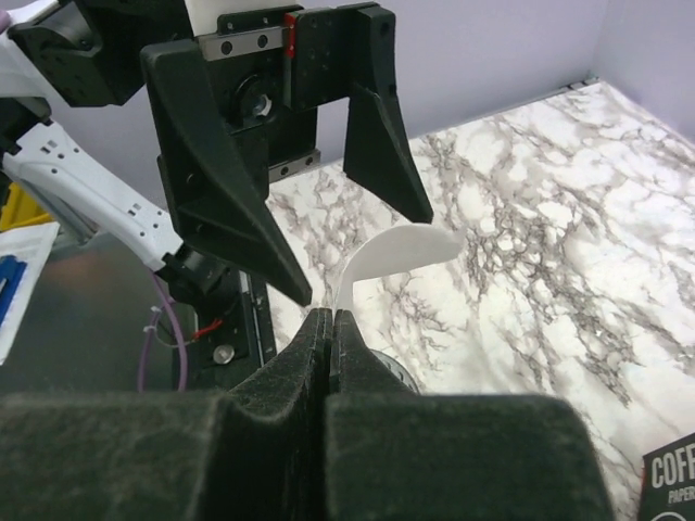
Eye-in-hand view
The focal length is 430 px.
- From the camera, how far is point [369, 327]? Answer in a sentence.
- The camera is 0.584 m from point [369, 327].
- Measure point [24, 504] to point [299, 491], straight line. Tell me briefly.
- Close to 0.041 m.
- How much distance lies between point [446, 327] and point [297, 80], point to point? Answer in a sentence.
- I get 0.412 m.
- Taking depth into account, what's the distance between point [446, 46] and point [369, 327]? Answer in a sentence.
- It's about 0.513 m.
